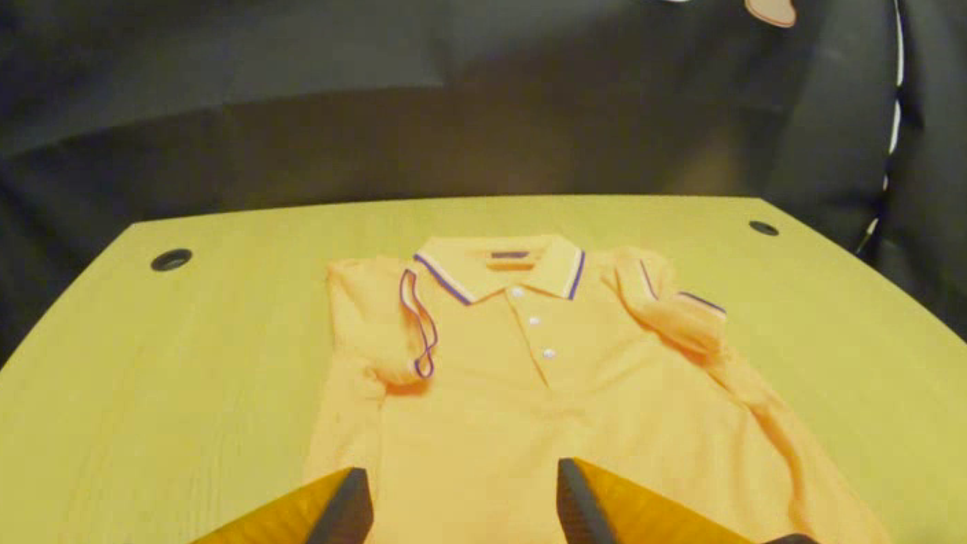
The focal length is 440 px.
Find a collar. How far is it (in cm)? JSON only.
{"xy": [460, 260], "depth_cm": 46.4}
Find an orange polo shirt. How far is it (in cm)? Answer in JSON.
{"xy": [535, 353], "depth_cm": 34.0}
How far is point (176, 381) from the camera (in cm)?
29.3
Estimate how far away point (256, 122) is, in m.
0.539
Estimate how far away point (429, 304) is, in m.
0.405
